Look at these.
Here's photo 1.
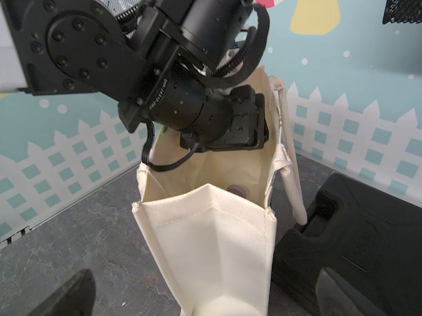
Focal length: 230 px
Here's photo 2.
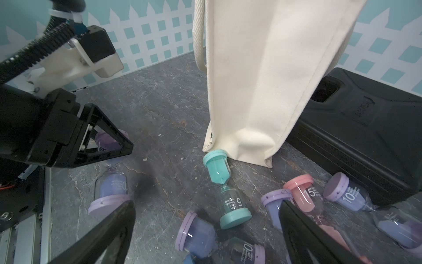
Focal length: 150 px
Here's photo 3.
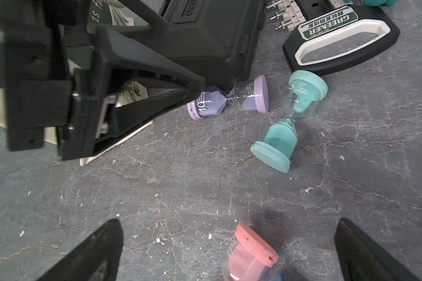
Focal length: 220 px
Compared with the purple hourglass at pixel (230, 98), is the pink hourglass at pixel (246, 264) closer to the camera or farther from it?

closer

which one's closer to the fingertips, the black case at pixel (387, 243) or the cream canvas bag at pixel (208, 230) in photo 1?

the cream canvas bag

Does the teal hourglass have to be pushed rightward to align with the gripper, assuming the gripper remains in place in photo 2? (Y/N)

N

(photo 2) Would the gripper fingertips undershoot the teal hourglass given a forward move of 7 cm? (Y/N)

Y

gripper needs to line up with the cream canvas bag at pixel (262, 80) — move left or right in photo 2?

right

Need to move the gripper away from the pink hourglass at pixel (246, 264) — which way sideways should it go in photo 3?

left

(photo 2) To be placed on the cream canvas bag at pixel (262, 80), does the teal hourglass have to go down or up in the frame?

up

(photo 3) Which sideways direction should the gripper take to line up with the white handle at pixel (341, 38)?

right

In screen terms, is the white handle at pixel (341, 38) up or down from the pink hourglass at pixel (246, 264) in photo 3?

up

